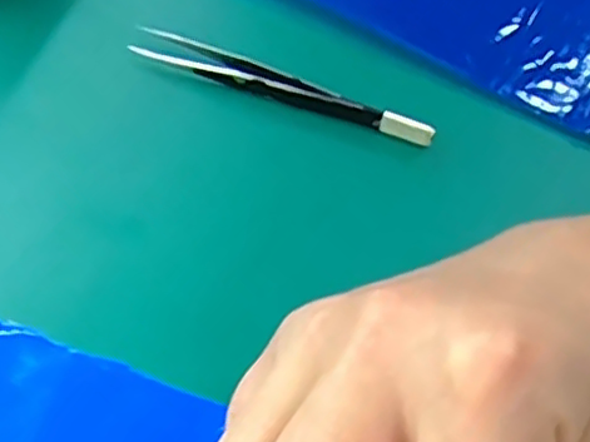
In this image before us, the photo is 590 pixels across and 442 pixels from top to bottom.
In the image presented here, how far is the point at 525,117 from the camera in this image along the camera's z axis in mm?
324

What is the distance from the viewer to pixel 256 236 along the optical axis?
296 millimetres

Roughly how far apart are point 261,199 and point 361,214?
41 mm

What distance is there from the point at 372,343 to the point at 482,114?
0.21 metres

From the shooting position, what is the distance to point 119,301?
0.894 ft

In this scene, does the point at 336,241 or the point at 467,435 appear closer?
the point at 467,435

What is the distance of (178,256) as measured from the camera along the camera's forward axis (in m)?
0.28

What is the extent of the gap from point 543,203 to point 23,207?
0.681 feet

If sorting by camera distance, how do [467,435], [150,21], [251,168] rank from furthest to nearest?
[150,21] > [251,168] > [467,435]

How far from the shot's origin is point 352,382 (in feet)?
0.44

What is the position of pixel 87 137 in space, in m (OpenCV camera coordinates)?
(-0.082, -0.033, 0.307)

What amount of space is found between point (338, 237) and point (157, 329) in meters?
0.08

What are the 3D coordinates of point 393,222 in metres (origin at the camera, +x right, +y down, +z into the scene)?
(0.040, 0.001, 0.314)

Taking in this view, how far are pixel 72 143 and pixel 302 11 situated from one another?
0.12 metres

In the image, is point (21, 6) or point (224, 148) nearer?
point (224, 148)

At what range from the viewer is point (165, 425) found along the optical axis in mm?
255

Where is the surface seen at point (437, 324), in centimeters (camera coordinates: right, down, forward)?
(2.5, 1.8, 13.2)

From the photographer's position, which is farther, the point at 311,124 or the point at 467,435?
the point at 311,124

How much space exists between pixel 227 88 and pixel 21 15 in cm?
9.9

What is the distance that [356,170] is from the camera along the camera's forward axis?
31.4cm

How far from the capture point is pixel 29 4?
34.2 cm

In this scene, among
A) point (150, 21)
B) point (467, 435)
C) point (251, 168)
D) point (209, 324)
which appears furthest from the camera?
point (150, 21)

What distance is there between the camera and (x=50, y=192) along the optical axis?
0.29m
